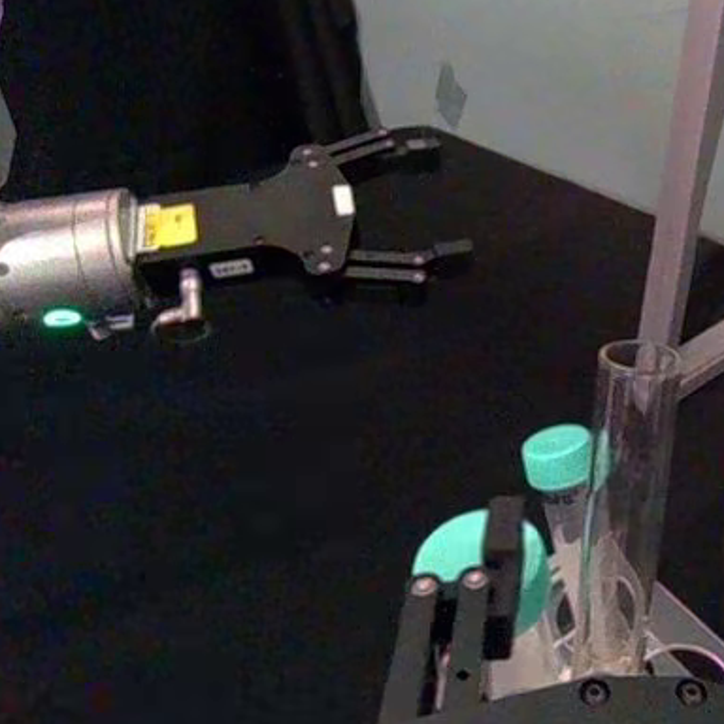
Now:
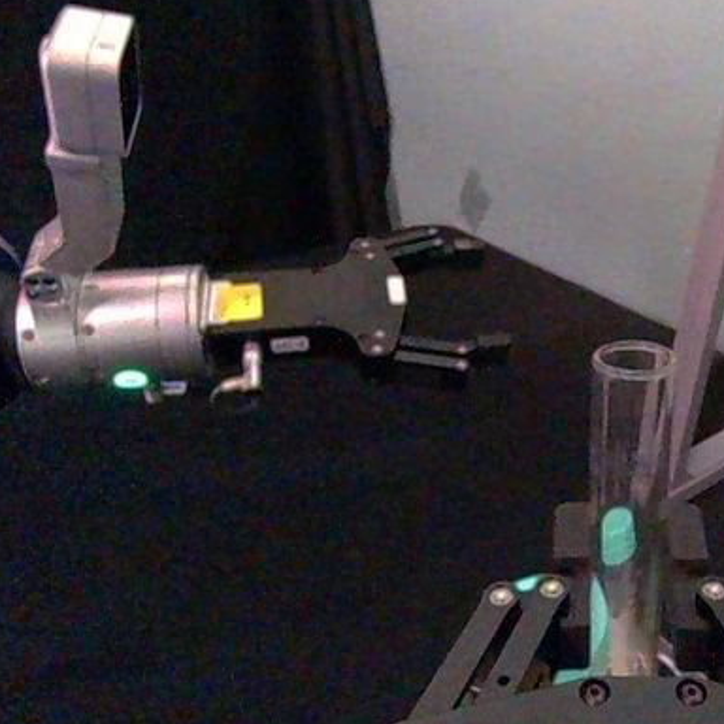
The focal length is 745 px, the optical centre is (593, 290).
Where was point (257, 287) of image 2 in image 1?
[189, 208]
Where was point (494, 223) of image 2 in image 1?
[472, 117]
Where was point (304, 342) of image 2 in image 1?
[247, 264]
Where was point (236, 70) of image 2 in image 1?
out of view
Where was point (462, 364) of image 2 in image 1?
[419, 276]
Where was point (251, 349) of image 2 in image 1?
[188, 277]
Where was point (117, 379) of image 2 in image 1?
[47, 319]
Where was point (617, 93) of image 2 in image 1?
out of view
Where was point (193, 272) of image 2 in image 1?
[112, 197]
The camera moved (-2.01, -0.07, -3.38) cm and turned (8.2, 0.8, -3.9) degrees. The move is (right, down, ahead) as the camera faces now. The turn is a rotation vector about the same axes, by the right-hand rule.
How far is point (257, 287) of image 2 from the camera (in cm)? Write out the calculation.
In image 1: (189, 208)
Lens distortion: small
With the camera's turn undone = (189, 208) rotated by (-8.2, -0.8, 3.9) degrees = (182, 287)
Disparity in x = 182 - 257 = -75 px
Pixels from centre = 182 - 593 = -411 px
Depth = (focal length * move right - pixels from centre * move ahead) / disparity = (745 * (-2.01) - (-411) * (-3.38)) / (-75) = (-1497.45 - 1389.18) / (-75) = -2886.63 / (-75) = 38.5 cm
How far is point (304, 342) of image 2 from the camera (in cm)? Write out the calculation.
In image 1: (247, 264)
Lens distortion: small
With the camera's turn undone = (247, 264) rotated by (-8.2, -0.8, 3.9) degrees = (232, 347)
Disparity in x = 232 - 304 = -72 px
Pixels from centre = 232 - 593 = -361 px
Depth = (focal length * move right - pixels from centre * move ahead) / disparity = (745 * (-2.01) - (-361) * (-3.38)) / (-72) = (-1497.45 - 1220.18) / (-72) = -2717.63 / (-72) = 37.7 cm
